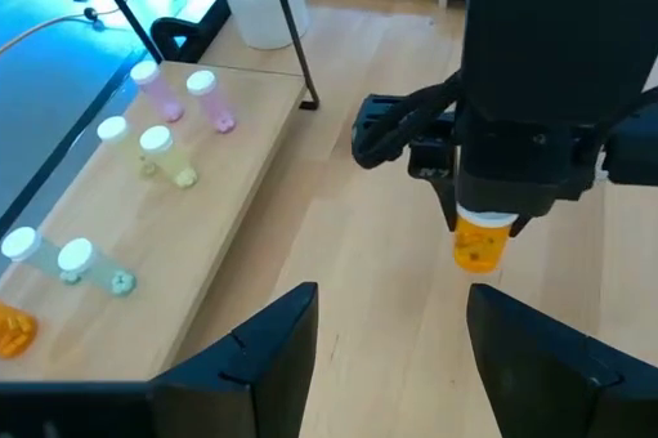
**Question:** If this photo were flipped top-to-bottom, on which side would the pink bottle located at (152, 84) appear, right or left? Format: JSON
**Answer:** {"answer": "left"}

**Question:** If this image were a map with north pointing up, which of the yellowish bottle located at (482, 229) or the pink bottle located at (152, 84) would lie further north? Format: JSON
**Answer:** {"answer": "the pink bottle"}

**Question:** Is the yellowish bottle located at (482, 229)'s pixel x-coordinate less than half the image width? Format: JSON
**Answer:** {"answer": "no"}

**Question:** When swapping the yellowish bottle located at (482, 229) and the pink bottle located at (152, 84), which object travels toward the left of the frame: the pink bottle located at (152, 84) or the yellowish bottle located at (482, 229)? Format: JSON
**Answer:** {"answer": "the yellowish bottle"}

